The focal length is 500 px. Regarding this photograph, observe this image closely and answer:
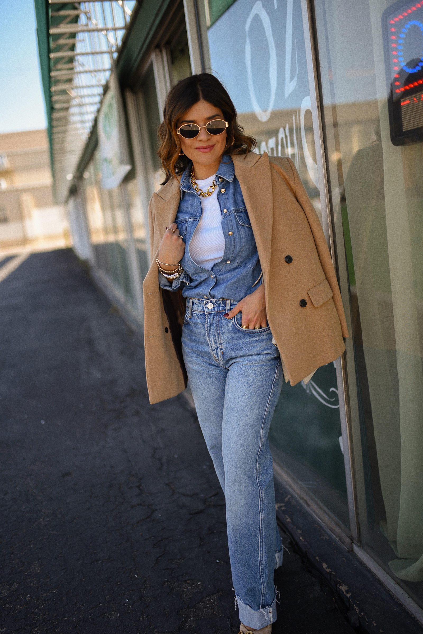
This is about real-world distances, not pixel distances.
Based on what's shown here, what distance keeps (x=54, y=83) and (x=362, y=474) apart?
728 cm

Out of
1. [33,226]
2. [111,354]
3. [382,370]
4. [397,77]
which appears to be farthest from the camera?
[33,226]

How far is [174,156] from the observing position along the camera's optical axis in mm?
2016

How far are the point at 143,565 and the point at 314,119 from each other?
220 centimetres

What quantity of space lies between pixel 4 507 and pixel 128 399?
6.11ft

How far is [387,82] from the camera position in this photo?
1.59 meters

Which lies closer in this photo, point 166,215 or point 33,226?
point 166,215

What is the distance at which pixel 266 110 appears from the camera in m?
2.74

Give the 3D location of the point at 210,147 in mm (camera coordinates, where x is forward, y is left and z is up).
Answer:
(1901, 5, 641)

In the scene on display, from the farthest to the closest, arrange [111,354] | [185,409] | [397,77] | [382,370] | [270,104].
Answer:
1. [111,354]
2. [185,409]
3. [270,104]
4. [382,370]
5. [397,77]

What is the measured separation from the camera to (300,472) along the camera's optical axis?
116 inches

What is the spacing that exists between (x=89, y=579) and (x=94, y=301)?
9.19 m

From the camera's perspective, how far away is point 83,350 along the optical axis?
6.91 metres

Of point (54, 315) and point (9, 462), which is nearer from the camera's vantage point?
point (9, 462)

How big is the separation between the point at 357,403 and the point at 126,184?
6.04m

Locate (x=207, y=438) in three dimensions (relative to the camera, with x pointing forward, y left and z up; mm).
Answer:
(2092, 17, -506)

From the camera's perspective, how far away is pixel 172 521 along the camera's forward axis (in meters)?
2.80

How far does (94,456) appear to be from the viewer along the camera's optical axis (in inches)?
145

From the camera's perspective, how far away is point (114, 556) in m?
2.56

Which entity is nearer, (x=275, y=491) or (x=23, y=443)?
(x=275, y=491)

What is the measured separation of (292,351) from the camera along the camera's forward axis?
1786mm

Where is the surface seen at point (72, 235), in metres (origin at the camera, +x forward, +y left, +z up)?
(36.28, 10.06, 5.89)

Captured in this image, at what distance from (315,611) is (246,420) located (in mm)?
915
